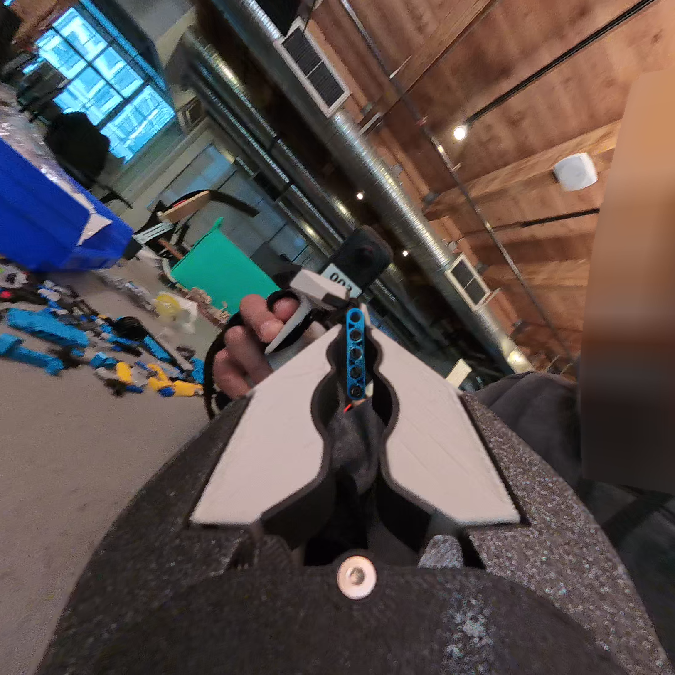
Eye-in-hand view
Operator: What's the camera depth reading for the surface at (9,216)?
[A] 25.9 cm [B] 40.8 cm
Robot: [B] 40.8 cm
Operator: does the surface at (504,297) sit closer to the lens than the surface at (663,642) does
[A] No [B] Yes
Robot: [A] No
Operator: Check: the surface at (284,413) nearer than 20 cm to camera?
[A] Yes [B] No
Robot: [A] Yes
